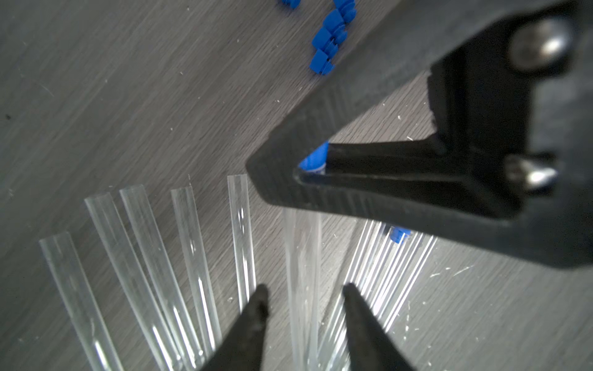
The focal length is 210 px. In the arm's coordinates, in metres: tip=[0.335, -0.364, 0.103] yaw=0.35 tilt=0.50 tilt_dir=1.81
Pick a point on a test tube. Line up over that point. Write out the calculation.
Test tube: pixel (134, 197)
Going straight down, the gripper lands at: (293, 246)
Error right in the picture ≈ -0.132 m
Error up in the picture ≈ 0.041 m
Picture right, in the arm's axes = (cos(yaw), sin(yaw)) = (cos(0.35), sin(0.35)) = (0.939, 0.343)
Picture up, in the arm's axes = (-sin(yaw), cos(yaw)) = (-0.343, 0.939)
Move = error right · picture right + error up · picture up = -0.132 · (0.939, 0.343) + 0.041 · (-0.343, 0.939) = (-0.138, -0.007) m
Goal = tip + move = (0.335, -0.364) + (-0.138, -0.007) = (0.197, -0.371) m
Distance to move = √((-0.138)² + (-0.007)²) = 0.138 m
Lined up already (within 0.02 m)? 0.138 ≥ 0.02, so no
